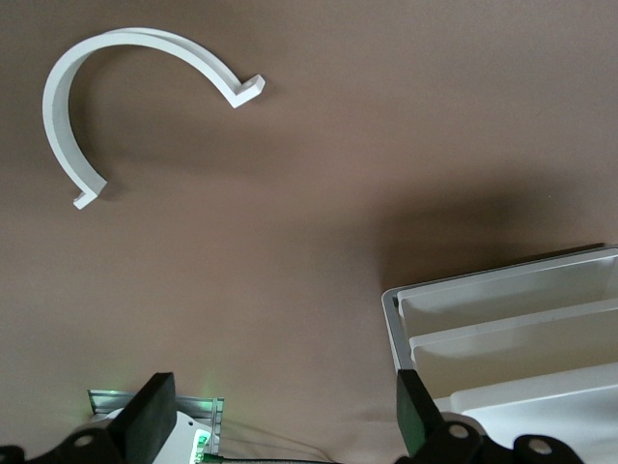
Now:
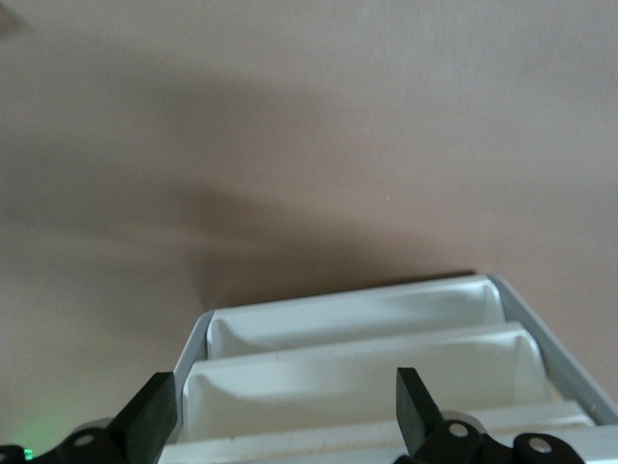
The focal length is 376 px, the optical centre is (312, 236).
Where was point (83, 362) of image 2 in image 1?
[276, 335]
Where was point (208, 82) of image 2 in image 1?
[425, 123]
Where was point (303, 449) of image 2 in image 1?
[533, 395]
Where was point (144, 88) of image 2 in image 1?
[371, 132]
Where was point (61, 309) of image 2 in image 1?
[266, 300]
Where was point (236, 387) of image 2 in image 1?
[440, 350]
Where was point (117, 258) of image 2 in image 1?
[320, 259]
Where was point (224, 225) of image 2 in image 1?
[413, 228]
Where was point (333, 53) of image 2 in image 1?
[534, 93]
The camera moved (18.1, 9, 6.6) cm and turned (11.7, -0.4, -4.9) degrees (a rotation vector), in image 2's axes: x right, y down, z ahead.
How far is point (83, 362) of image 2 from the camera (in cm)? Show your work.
In image 1: (276, 335)
Lens distortion: small
Corrected for the turn = (276, 335) rotated by (-11.7, 0.4, 4.9) degrees = (263, 419)
Parallax in x = 263 - 83 = 180 px
Pixels from centre = 263 - 312 = -49 px
Depth = (focal length * move right - pixels from centre * move ahead) / parallax = (376 * 18.1 - (-49) * 6.6) / 180 = (6805.6 - (-323.4)) / 180 = 7129 / 180 = 39.6 cm
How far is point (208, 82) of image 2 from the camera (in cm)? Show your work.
In image 1: (425, 123)
Lens distortion: small
Corrected for the turn = (425, 123) rotated by (-11.7, 0.4, 4.9) degrees = (429, 212)
Parallax in x = 429 - 208 = 221 px
Pixels from centre = 429 - 312 = 117 px
Depth = (focal length * move right - pixels from centre * move ahead) / parallax = (376 * 18.1 - 117 * 6.6) / 221 = (6805.6 - 772.2) / 221 = 6033.4 / 221 = 27.3 cm
